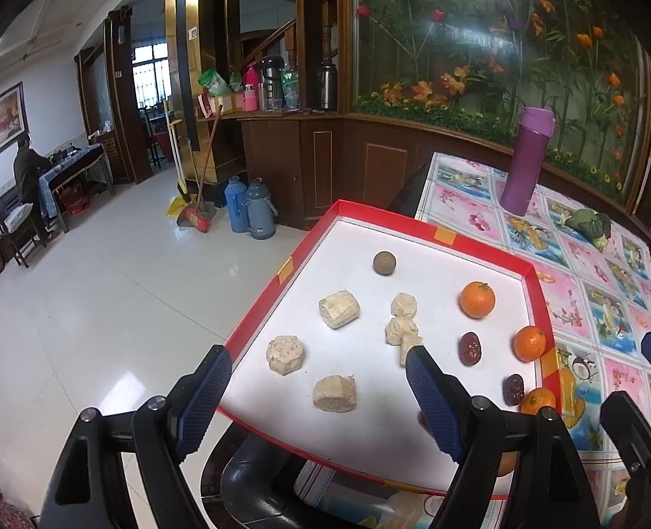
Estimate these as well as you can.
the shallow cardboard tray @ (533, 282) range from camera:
0.243 meters
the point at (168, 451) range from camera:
0.046 meters
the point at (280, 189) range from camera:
1.600 meters
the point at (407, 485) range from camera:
0.105 meters
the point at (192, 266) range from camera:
1.457 meters
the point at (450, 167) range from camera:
0.562 meters
